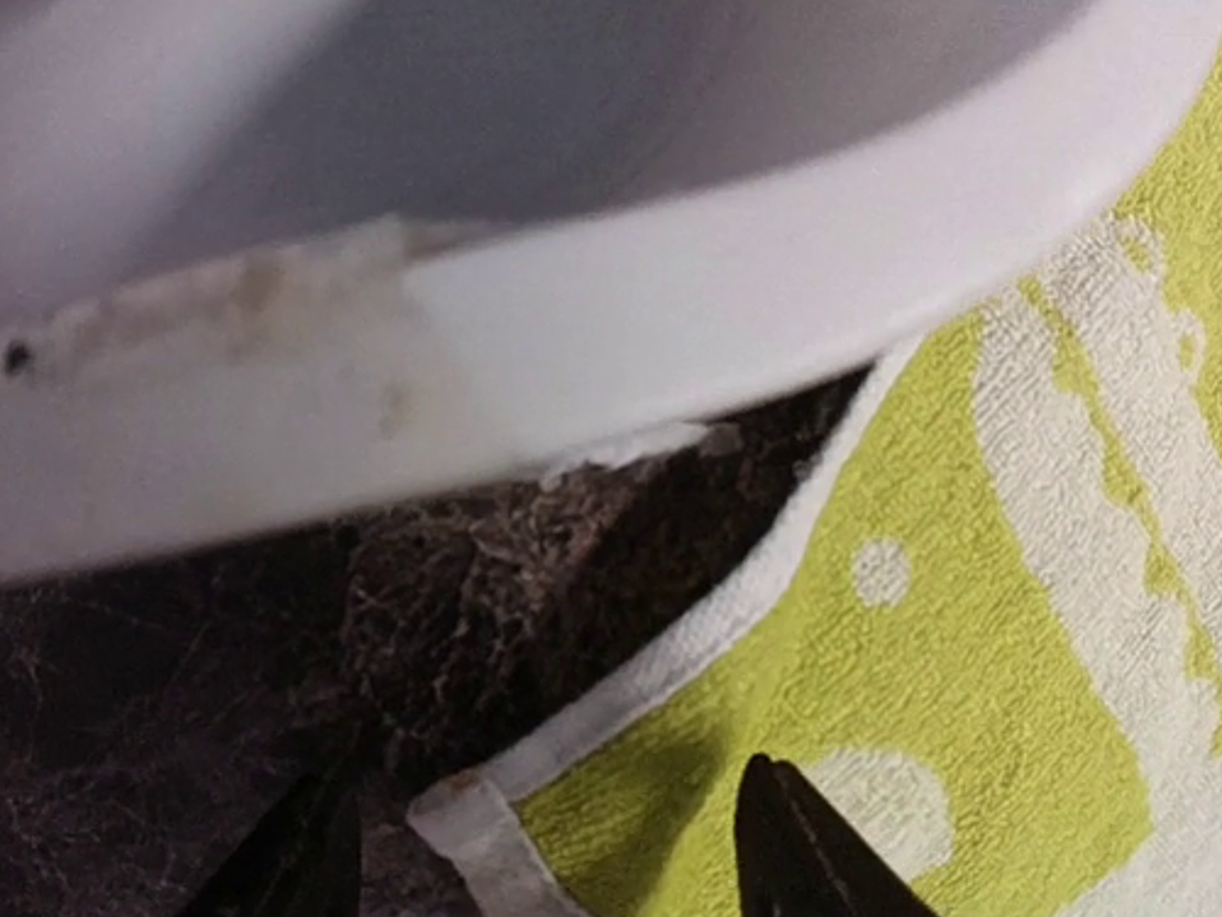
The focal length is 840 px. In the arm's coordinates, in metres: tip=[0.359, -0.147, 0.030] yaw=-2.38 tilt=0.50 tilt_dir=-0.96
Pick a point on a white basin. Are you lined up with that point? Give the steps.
White basin: pixel (318, 74)
Going straight down, the gripper lands at: (542, 778)
Gap right in the picture ~ -0.029 m
Gap up in the picture ~ 0.095 m
Picture right, in the arm's axes = (cos(yaw), sin(yaw)) = (cos(-2.38), sin(-2.38)) = (-0.724, -0.690)
Picture up, in the arm's axes = (-sin(yaw), cos(yaw)) = (0.690, -0.724)
Move = gap right * picture right + gap up * picture up = -0.029 * (-0.724, -0.690) + 0.095 * (0.690, -0.724) = (0.087, -0.049) m
Target = tip + move = (0.359, -0.147) + (0.087, -0.049) = (0.446, -0.196) m
Length of the move = sqrt(0.087**2 + (-0.049)**2) = 0.100 m
Lined up (within 0.02 m)? 0.100 >= 0.02, so no
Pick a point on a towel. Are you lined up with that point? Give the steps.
Towel: pixel (1030, 624)
Going straight down, the gripper lands at: (542, 778)
Gap right in the picture ~ 0.079 m
Gap up in the picture ~ 0.012 m
Picture right, in the arm's axes = (cos(yaw), sin(yaw)) = (cos(-2.38), sin(-2.38)) = (-0.724, -0.690)
Picture up, in the arm's axes = (-sin(yaw), cos(yaw)) = (0.690, -0.724)
Move = gap right * picture right + gap up * picture up = 0.079 * (-0.724, -0.690) + 0.012 * (0.690, -0.724) = (-0.049, -0.063) m
Target = tip + move = (0.359, -0.147) + (-0.049, -0.063) = (0.310, -0.210) m
Length of the move = sqrt((-0.049)**2 + (-0.063)**2) = 0.080 m
Lined up (within 0.02 m)? 0.080 >= 0.02, so no
